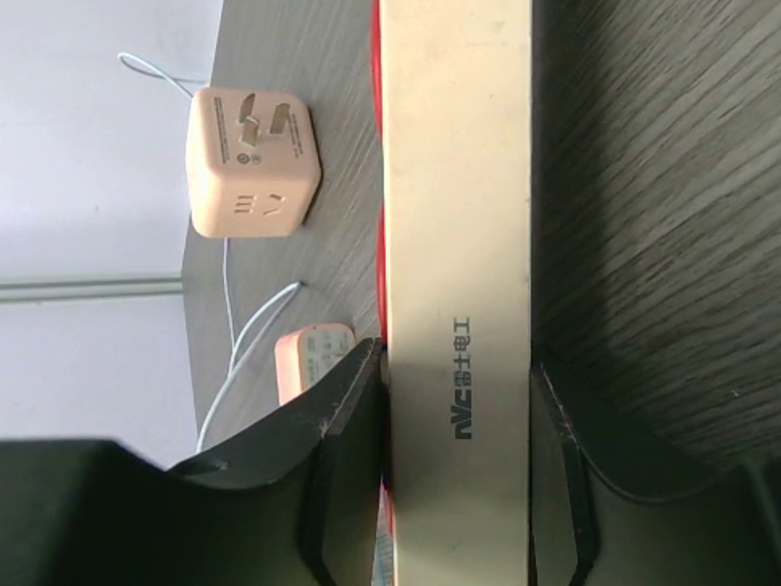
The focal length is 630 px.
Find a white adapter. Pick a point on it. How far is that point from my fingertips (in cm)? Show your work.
Where the fingertips would meet: pixel (456, 359), depth: about 14.9 cm
White adapter: pixel (252, 159), depth: about 30.1 cm
Ahead = object depth - fingertip depth = 30.1 - 14.9 = 15.2 cm
Right of the fingertips: about -10.0 cm
Down from the fingertips: about -7.7 cm
Total distance = sqrt(ahead^2 + right^2 + down^2) = sqrt(15.2^2 + (-10.0)^2 + (-7.7)^2) = 19.8 cm
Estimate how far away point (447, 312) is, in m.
0.123
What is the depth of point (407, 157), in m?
0.119
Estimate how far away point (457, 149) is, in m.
0.118
